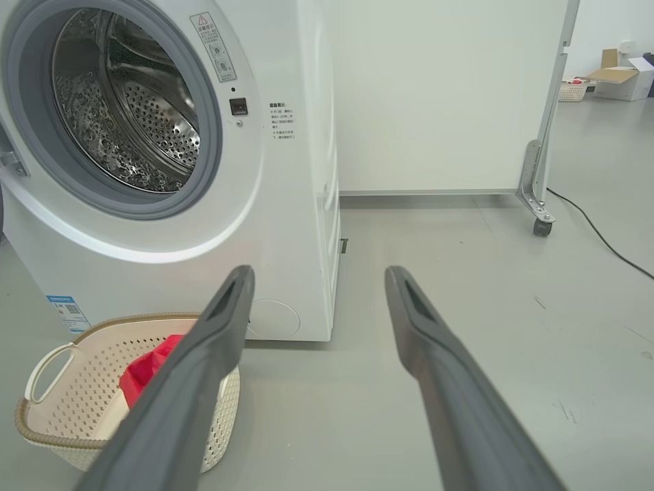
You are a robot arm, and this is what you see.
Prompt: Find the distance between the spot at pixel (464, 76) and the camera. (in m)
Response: about 0.965 metres

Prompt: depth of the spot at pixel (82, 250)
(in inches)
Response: about 22.3 inches

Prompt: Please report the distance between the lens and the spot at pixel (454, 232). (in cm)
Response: about 104.2 centimetres

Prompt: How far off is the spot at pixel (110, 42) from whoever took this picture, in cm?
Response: about 77.1 centimetres

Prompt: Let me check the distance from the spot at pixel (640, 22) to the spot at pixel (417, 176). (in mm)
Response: about 2789 millimetres

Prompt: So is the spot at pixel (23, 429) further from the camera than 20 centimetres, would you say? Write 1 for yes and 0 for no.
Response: 1

